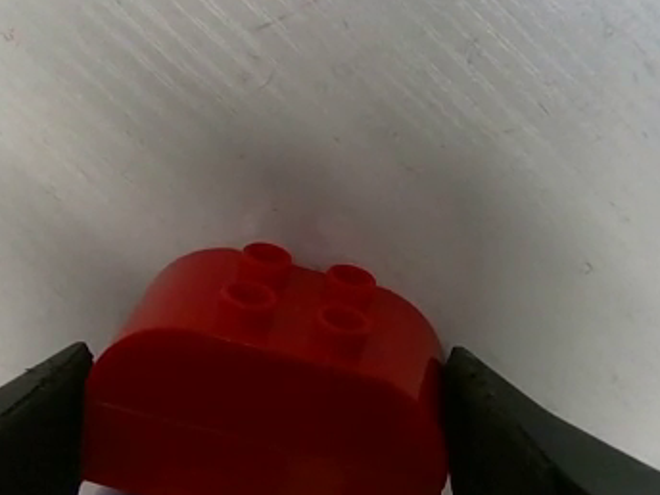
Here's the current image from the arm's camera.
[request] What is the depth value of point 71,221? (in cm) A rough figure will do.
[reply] roughly 15 cm
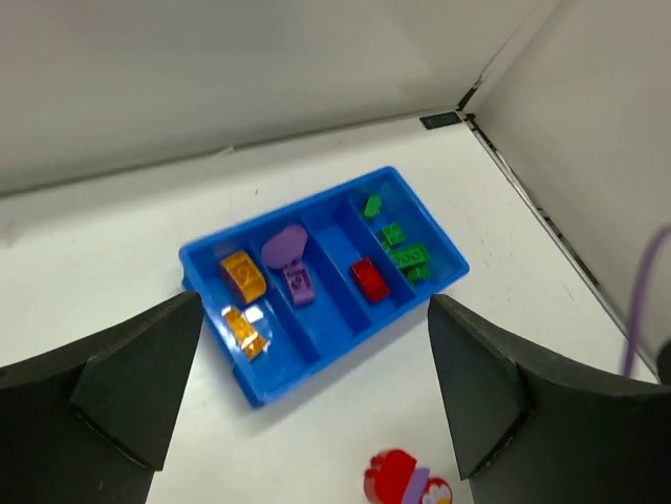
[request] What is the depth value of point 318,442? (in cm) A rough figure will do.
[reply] roughly 49 cm
